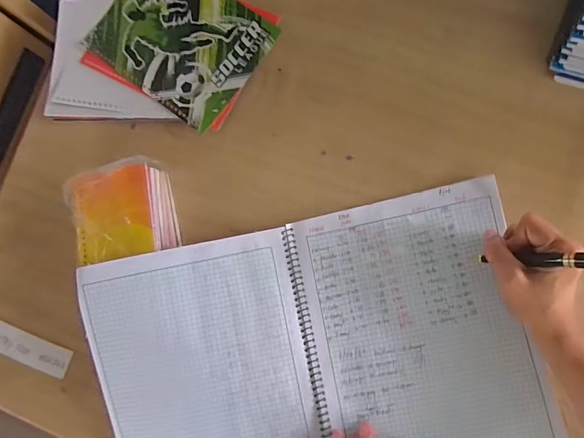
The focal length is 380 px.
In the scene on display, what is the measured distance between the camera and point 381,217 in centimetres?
37.8

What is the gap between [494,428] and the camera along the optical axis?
12.80 inches

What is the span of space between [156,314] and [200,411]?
4.03 inches

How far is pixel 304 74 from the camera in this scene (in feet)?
1.430

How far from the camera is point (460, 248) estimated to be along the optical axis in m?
0.355

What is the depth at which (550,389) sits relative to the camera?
314 mm

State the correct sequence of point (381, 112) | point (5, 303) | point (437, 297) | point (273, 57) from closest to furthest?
1. point (437, 297)
2. point (381, 112)
3. point (273, 57)
4. point (5, 303)

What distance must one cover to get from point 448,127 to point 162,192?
31.1 cm

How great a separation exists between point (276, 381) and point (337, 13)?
0.394 m

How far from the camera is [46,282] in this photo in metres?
0.539

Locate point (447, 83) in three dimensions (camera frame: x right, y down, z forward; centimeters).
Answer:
(16.5, -14.1, 38.9)

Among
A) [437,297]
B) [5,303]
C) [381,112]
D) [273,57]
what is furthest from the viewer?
[5,303]

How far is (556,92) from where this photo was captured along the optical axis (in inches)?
14.09

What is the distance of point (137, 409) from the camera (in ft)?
1.309

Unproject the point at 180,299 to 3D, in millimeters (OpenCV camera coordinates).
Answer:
(-105, 80, 392)

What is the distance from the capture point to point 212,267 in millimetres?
396

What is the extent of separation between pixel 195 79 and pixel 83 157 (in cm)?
16.9

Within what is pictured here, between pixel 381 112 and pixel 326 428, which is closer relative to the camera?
pixel 326 428

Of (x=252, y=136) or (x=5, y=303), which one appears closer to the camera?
(x=252, y=136)

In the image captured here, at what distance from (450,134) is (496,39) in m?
0.114

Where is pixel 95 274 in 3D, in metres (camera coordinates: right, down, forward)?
(-0.186, 0.055, 0.403)

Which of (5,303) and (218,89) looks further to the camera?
(5,303)

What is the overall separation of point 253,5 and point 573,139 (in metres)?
0.375
